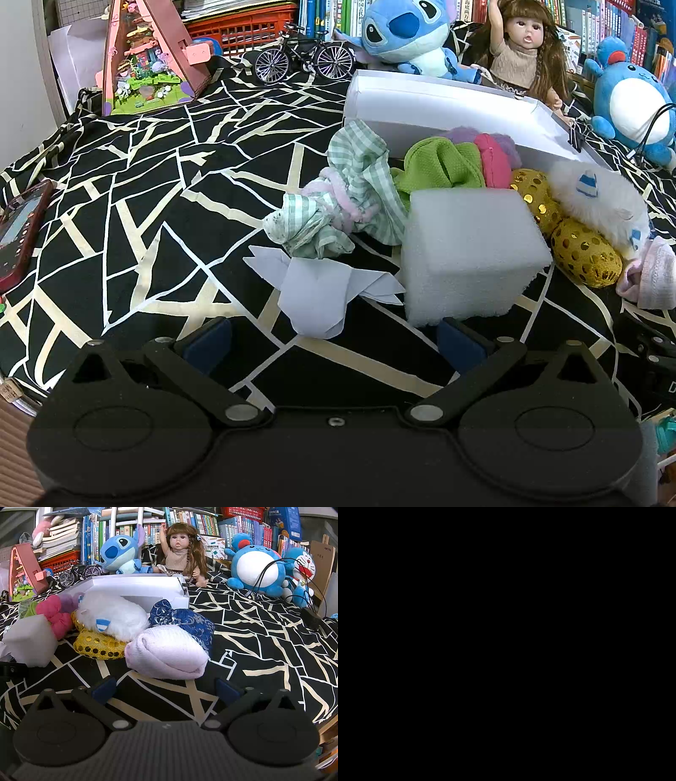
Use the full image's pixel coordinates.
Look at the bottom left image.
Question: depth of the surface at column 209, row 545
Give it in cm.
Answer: 53.9 cm from the camera.

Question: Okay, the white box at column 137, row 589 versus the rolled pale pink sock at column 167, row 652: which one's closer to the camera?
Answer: The rolled pale pink sock is closer to the camera.

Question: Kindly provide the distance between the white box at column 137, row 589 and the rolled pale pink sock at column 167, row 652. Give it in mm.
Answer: About 316 mm apart.

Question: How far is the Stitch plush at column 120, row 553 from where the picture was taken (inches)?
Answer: It's roughly 17.4 in from the lens.

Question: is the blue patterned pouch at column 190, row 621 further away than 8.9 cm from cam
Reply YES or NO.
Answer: YES

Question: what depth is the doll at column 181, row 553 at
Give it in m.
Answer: Its depth is about 0.476 m.

